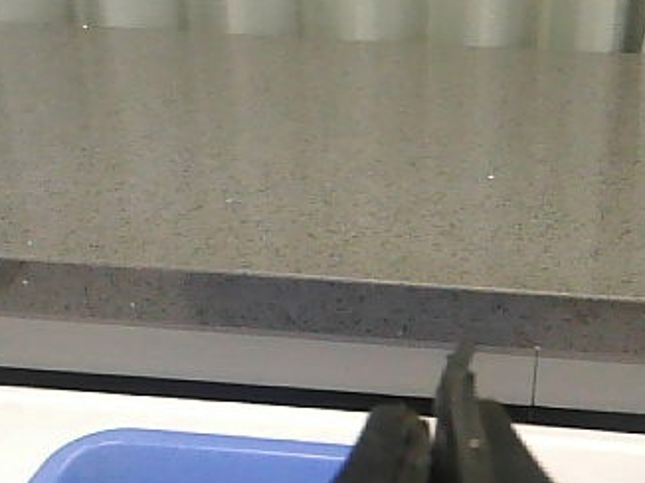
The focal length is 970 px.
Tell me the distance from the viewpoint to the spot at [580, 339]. About 58.2 cm from the camera.
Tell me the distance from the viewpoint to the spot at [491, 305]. About 58.4 cm from the camera.
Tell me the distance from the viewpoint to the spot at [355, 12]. About 114.9 cm from the camera.
